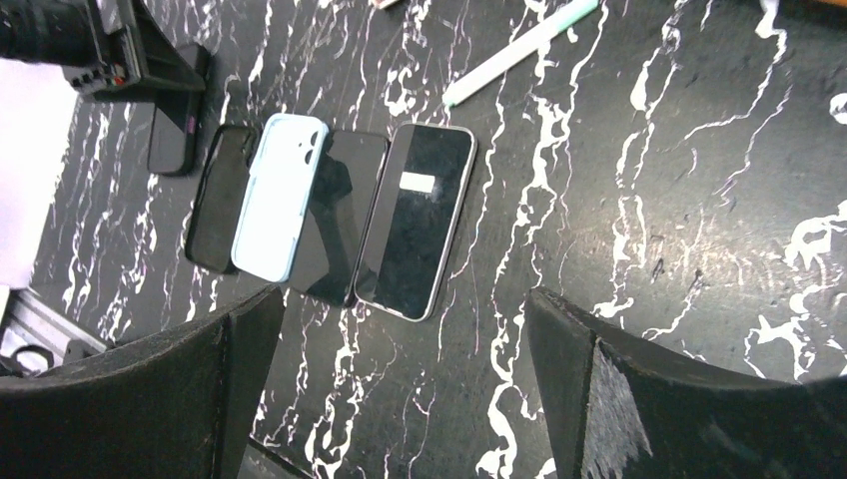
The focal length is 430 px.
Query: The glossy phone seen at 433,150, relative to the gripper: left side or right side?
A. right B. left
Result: A. right
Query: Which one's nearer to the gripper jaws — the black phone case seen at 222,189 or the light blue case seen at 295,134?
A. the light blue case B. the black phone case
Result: A. the light blue case
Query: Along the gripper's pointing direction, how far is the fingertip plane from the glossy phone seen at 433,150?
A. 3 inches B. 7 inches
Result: B. 7 inches
